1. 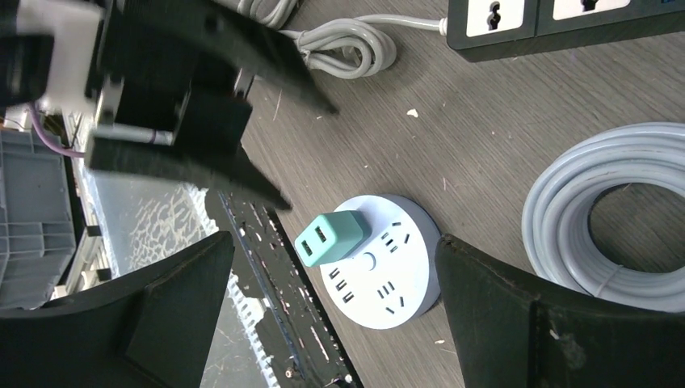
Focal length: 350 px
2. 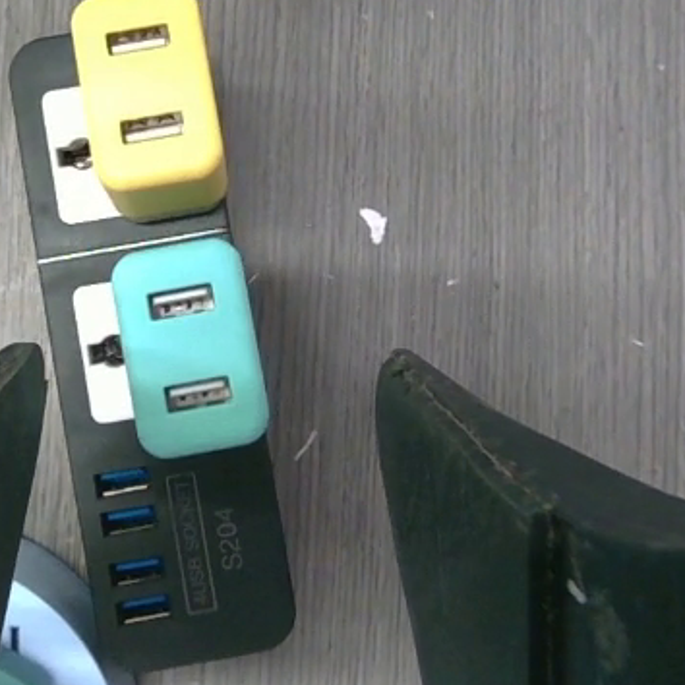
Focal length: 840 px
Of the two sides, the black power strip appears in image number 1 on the right.
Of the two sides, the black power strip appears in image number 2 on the left.
